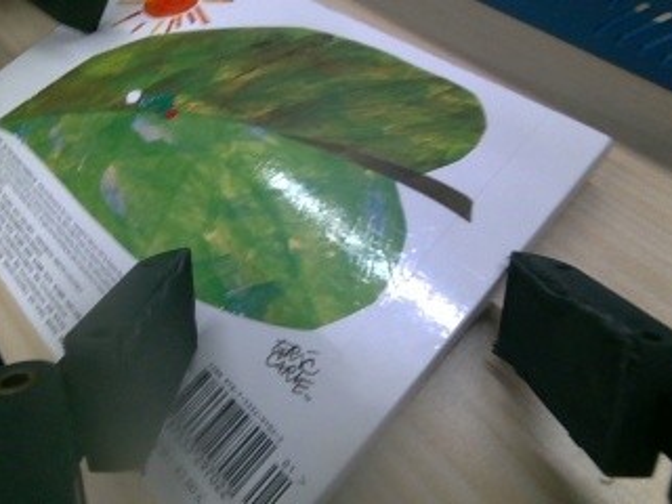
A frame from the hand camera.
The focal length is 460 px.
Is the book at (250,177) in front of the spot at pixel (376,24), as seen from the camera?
Yes

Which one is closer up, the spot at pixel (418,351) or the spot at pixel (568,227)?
The spot at pixel (418,351) is closer to the camera.

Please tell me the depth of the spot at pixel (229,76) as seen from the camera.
About 13.1 centimetres.

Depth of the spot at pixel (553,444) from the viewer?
I'd say 10.1 centimetres.

